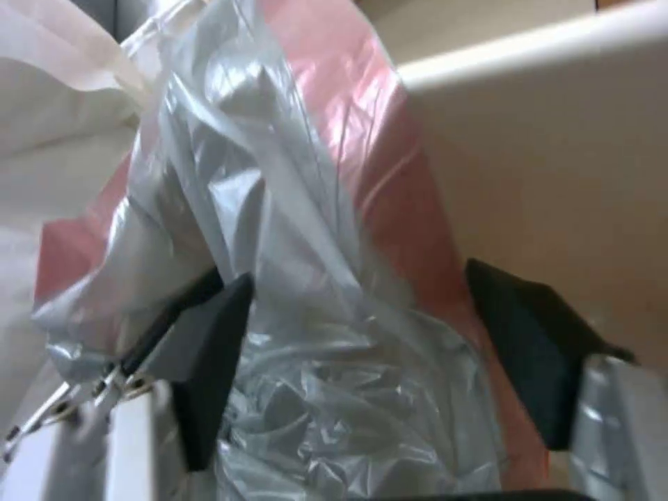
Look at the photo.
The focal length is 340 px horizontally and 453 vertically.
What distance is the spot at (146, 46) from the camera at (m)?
Roughly 0.440 m.
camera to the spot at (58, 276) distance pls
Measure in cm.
15.4 cm or so.
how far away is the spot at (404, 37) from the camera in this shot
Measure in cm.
29.4 cm.
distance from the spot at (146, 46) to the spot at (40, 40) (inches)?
I get 6.8 in.
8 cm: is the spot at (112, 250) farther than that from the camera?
Yes.
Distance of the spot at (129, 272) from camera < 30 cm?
Yes.
